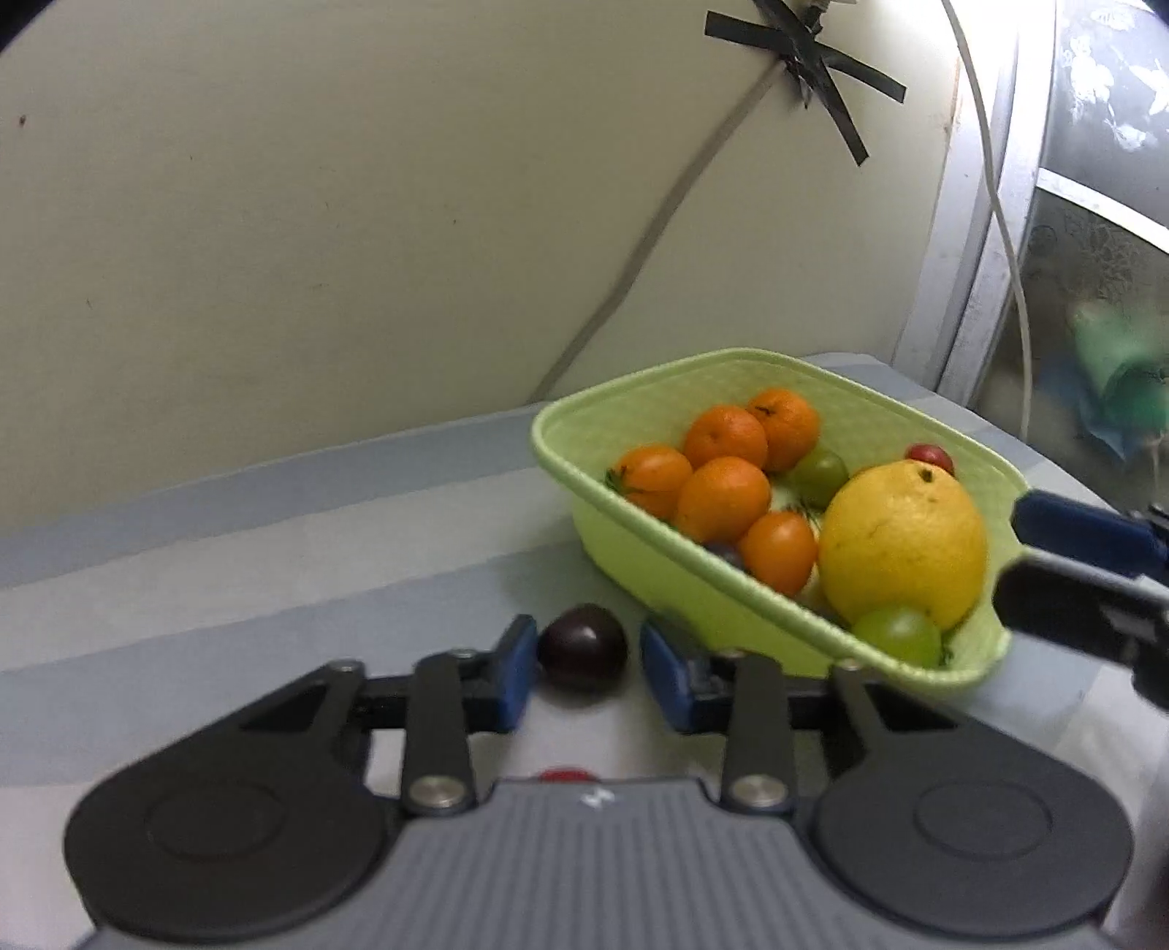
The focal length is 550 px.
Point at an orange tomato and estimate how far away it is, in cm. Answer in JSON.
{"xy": [724, 496], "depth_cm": 18.9}
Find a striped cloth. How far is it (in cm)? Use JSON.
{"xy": [152, 614], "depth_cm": 15.7}
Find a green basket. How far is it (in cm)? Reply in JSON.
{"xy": [582, 433], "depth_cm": 21.1}
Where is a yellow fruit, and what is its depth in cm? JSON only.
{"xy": [903, 532], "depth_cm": 14.9}
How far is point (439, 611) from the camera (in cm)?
18.2
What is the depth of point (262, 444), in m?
0.252
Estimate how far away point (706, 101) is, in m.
0.264
